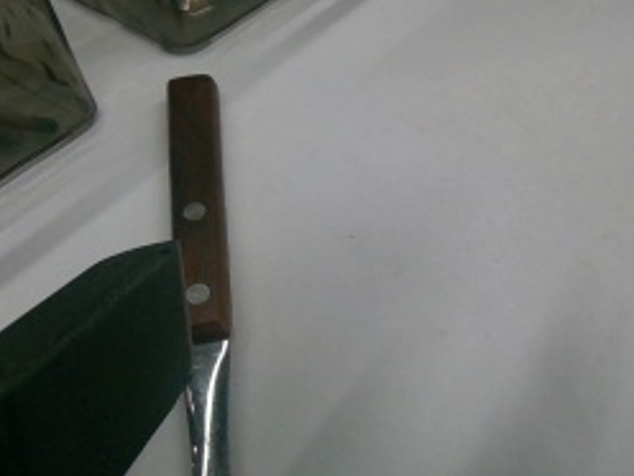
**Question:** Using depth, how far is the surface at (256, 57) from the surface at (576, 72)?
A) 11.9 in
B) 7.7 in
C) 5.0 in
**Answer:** C

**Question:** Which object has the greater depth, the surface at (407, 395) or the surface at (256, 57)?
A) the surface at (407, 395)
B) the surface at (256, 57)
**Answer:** B

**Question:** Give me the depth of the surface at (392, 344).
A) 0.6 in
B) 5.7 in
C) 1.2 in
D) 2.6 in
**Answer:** B

